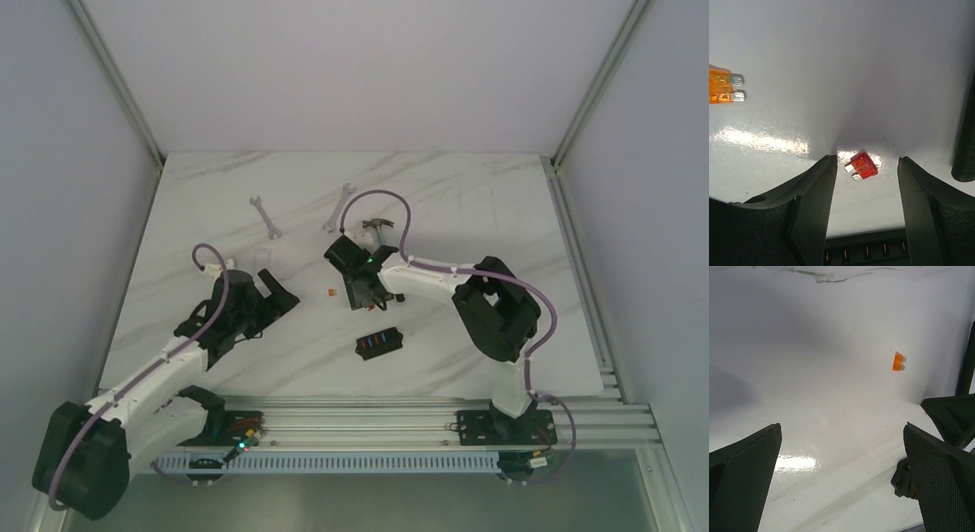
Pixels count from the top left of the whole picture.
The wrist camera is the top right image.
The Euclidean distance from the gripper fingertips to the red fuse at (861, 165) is 0.6 centimeters.
